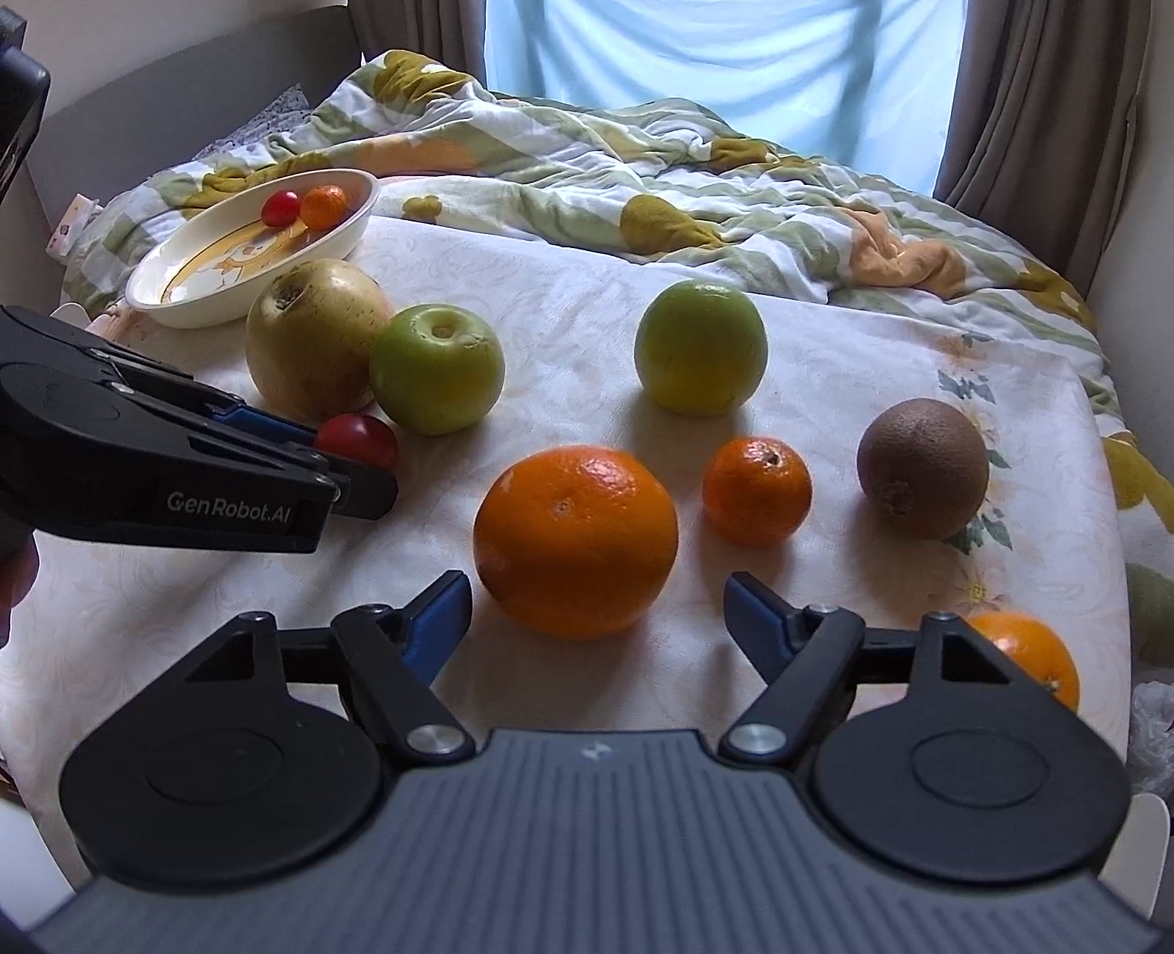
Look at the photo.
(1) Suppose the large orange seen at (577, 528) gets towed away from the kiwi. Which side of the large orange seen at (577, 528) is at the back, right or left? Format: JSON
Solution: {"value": "right"}
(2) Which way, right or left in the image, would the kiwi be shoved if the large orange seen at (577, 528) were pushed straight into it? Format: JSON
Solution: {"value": "right"}
